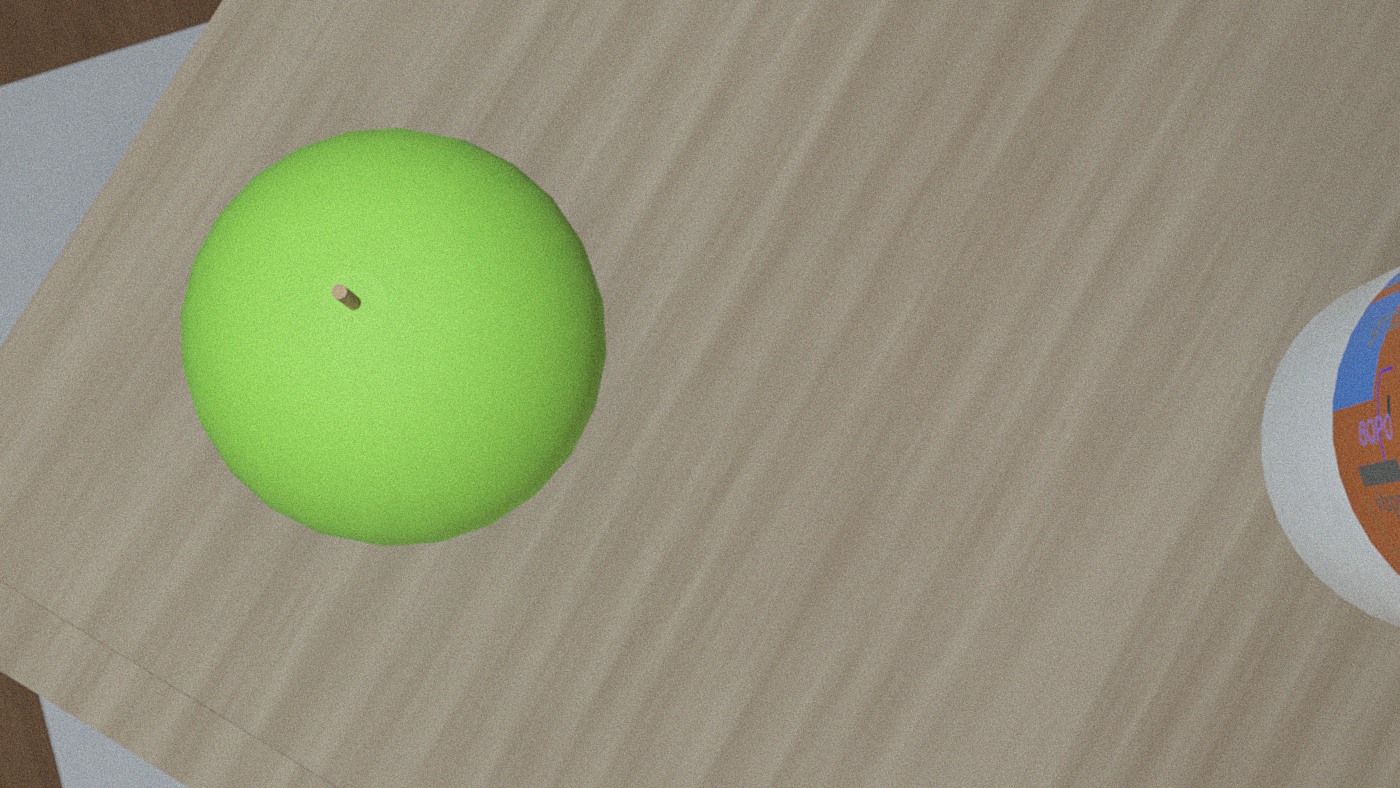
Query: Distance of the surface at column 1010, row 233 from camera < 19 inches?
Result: Yes.
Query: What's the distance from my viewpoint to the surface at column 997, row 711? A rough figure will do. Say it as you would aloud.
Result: Thirteen inches.
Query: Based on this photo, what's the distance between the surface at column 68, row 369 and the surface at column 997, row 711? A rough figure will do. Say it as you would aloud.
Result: Eight inches.
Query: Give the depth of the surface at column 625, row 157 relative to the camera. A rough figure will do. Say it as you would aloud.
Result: Fourteen inches.
